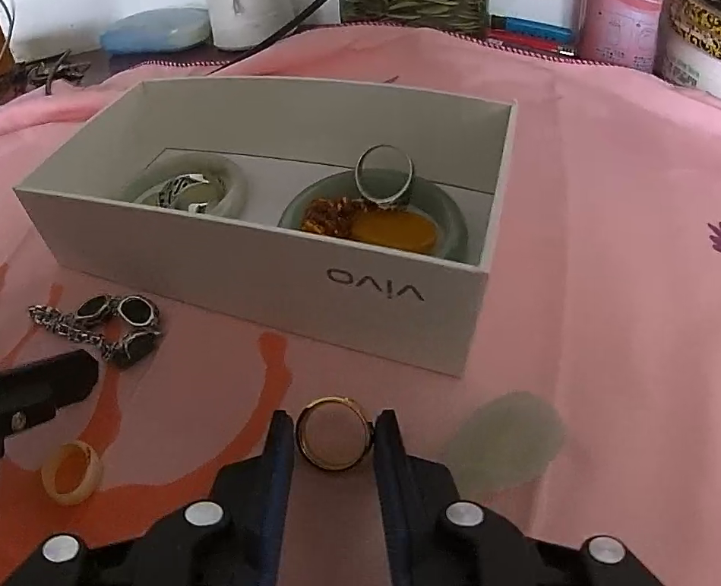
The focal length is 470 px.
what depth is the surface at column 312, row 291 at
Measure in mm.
132 millimetres.
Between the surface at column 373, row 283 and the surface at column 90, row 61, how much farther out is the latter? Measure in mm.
300 millimetres.
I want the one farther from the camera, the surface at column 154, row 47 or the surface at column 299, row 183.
The surface at column 154, row 47.
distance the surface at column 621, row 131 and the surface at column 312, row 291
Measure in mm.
213 millimetres.
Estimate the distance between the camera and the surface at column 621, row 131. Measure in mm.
229 millimetres.
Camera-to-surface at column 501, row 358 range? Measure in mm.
142 millimetres.
